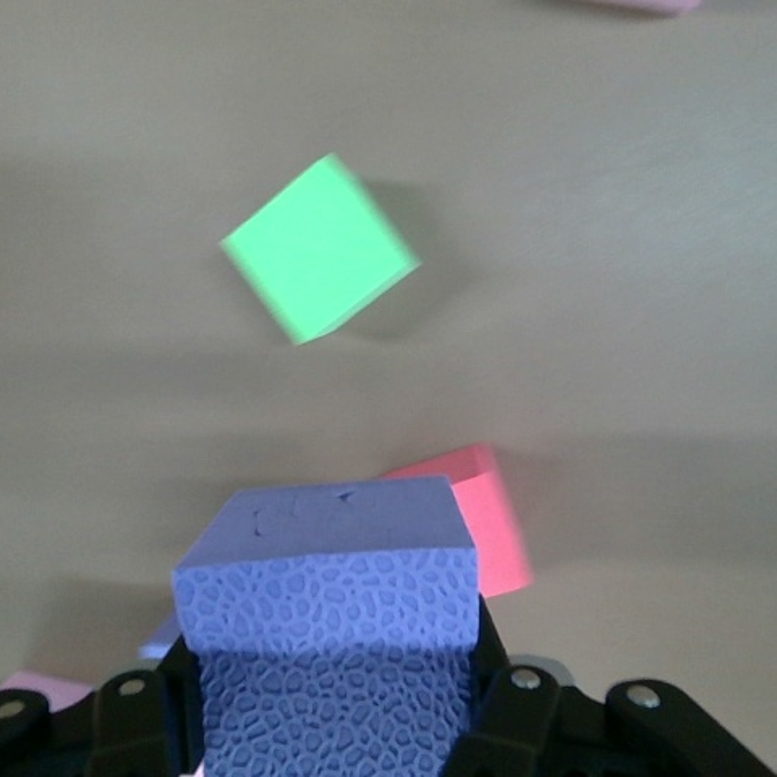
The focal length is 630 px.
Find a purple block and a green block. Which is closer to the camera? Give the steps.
Purple block: at (326, 599), depth: about 12.2 cm
Green block: at (319, 251), depth: about 28.0 cm
Depths: 12.2 < 28.0
Closer: purple block
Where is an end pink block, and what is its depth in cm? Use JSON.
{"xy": [473, 473], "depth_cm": 29.9}
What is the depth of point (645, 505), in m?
0.343
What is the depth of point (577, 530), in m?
0.350
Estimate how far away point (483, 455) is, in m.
0.327
